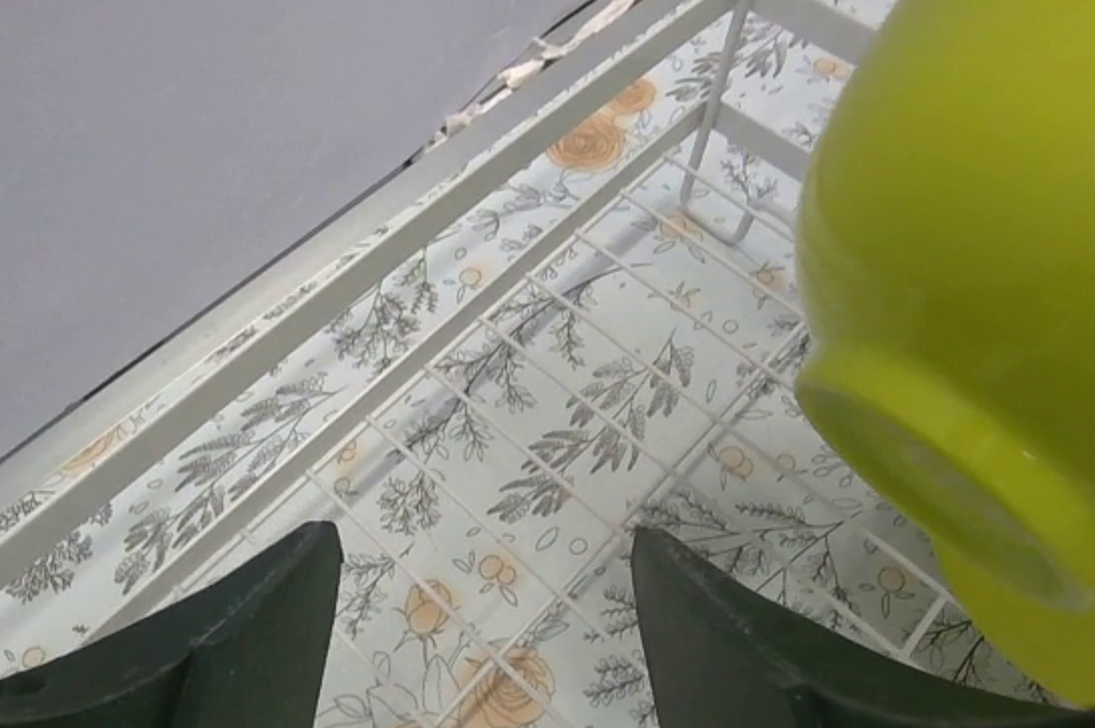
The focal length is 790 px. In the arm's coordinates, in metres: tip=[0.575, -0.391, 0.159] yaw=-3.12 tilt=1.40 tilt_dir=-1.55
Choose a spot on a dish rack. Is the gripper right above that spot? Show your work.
Dish rack: at (411, 441)
Going straight down, the gripper lands at: (489, 697)
Error right in the image ≈ -0.031 m
Error up in the image ≈ 0.096 m
Image right, in the arm's axes = (cos(yaw), sin(yaw)) = (cos(-3.12), sin(-3.12)) = (-1.000, -0.022)
Image up, in the arm's axes = (-sin(yaw), cos(yaw)) = (0.022, -1.000)
Move = error right × image right + error up × image up = -0.031 × (-1.000, -0.022) + 0.096 × (0.022, -1.000) = (0.033, -0.095) m
New position = tip + move = (0.575, -0.391) + (0.033, -0.095) = (0.608, -0.486) m
Length of the move = √(0.033² + (-0.095)²) = 0.101 m
Lined up (within 0.02 m)? 0.101 ≥ 0.02, so no
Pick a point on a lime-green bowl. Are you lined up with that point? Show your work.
Lime-green bowl: at (975, 218)
Going straight down, the gripper lands at: (489, 697)
Error right in the image ≈ 0.060 m
Error up in the image ≈ 0.013 m
Image right, in the arm's axes = (cos(yaw), sin(yaw)) = (cos(-3.12), sin(-3.12)) = (-1.000, -0.022)
Image up, in the arm's axes = (-sin(yaw), cos(yaw)) = (0.022, -1.000)
Move = error right × image right + error up × image up = 0.060 × (-1.000, -0.022) + 0.013 × (0.022, -1.000) = (-0.060, -0.014) m
New position = tip + move = (0.575, -0.391) + (-0.060, -0.014) = (0.515, -0.405) m
Length of the move = √((-0.060)² + (-0.014)²) = 0.062 m
Lined up (within 0.02 m)? 0.062 ≥ 0.02, so no
